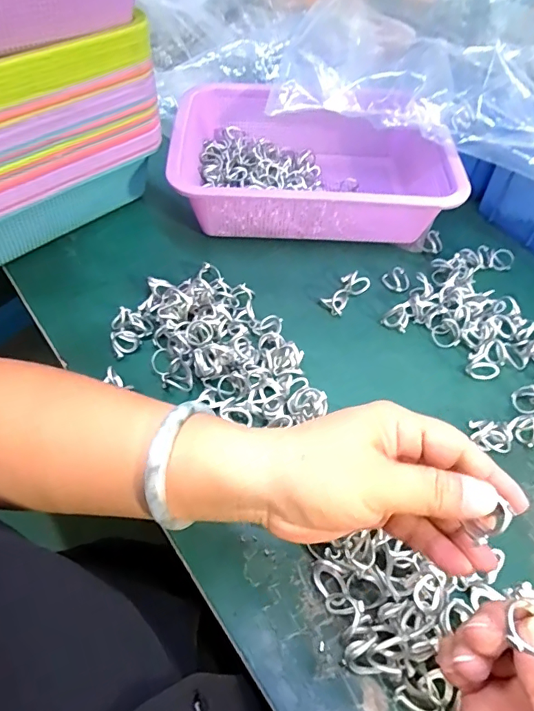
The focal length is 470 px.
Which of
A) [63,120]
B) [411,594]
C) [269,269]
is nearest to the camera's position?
[411,594]

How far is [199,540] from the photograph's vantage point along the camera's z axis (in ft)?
1.021

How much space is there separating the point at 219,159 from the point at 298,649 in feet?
1.658

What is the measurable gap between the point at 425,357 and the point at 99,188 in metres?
0.366

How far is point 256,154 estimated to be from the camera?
1.842ft

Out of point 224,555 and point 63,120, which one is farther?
point 63,120

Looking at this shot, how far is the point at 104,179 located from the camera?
1.543ft

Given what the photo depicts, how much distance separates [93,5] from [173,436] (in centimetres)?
39.5

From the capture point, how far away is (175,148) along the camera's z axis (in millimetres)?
485

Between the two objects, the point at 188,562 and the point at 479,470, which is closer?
the point at 479,470

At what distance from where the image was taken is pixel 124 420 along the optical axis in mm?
247

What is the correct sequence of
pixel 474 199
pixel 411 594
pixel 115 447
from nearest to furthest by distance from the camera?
pixel 115 447 → pixel 411 594 → pixel 474 199

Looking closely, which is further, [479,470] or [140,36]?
[140,36]

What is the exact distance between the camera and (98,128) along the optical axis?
1.412ft

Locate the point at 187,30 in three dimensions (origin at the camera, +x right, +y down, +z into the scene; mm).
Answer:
(-119, -486, 697)

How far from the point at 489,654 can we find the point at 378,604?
0.099 metres

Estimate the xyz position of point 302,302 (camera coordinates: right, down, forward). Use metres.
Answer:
(0.036, -0.053, 0.470)

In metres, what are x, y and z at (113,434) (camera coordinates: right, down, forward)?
(-0.080, 0.041, 0.244)

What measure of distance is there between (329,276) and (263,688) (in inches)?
14.26

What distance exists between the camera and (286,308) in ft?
1.534

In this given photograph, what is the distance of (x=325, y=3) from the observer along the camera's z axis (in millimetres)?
607

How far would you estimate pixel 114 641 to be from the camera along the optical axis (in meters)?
0.188

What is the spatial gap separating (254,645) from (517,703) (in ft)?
0.462
